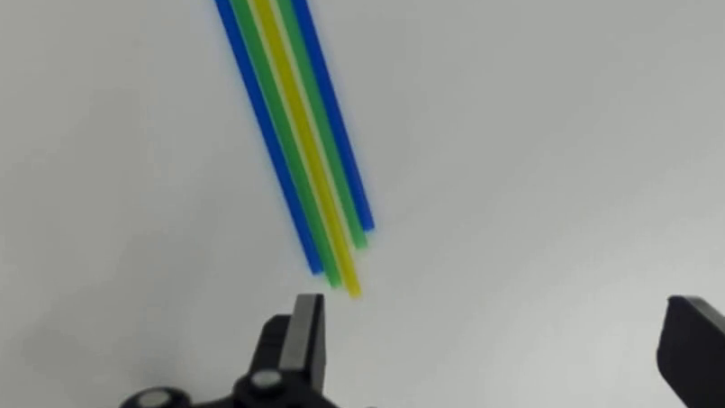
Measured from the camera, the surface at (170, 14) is 35.8 cm away.
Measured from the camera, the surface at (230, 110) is 37.2 cm away.
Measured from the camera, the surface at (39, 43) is 36.1 cm away.
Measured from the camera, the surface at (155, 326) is 40.8 cm away.
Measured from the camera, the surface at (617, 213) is 39.1 cm away.
